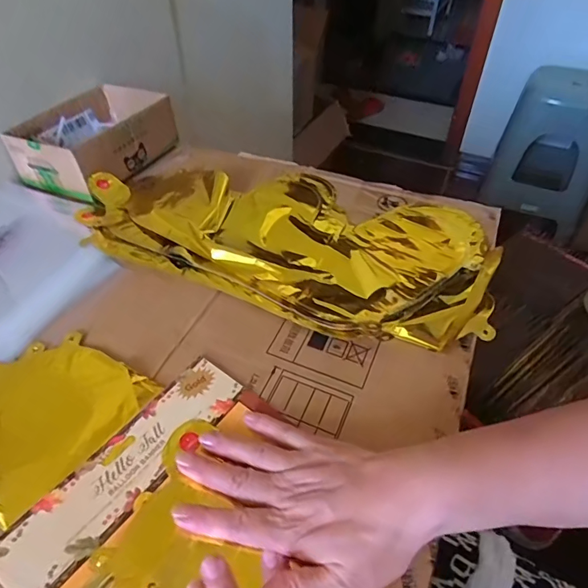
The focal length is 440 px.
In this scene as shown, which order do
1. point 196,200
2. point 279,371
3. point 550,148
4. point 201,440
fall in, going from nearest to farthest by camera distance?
1. point 201,440
2. point 279,371
3. point 196,200
4. point 550,148

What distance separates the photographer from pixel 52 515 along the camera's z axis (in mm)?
296

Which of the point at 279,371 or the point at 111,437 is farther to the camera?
the point at 279,371

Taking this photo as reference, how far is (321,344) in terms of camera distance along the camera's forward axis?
39.9cm

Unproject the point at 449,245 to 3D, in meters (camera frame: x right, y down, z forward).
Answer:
(0.171, -0.053, 0.488)

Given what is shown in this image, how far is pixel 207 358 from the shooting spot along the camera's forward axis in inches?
15.20

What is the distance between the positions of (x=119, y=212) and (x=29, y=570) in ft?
1.235

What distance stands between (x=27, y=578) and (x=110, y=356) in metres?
0.167

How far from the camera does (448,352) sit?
1.291 feet

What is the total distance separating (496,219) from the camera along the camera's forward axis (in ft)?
1.730

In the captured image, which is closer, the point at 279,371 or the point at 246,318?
the point at 279,371

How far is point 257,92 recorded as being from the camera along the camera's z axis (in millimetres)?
1358

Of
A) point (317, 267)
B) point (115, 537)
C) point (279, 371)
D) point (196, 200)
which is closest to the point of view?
point (115, 537)

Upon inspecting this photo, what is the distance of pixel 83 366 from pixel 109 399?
0.151 feet

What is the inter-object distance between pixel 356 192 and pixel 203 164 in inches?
8.86

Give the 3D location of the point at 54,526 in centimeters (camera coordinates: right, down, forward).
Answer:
(-15.7, 15.3, 29.1)

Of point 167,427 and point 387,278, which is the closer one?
point 167,427

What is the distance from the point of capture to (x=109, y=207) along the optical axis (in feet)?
1.756

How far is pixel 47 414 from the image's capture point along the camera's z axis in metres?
0.350

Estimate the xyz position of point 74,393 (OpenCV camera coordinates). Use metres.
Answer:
(-0.180, 0.081, 0.362)

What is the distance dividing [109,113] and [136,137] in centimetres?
14.4

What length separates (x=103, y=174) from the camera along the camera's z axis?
55.2 centimetres

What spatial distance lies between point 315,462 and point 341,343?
0.404 feet
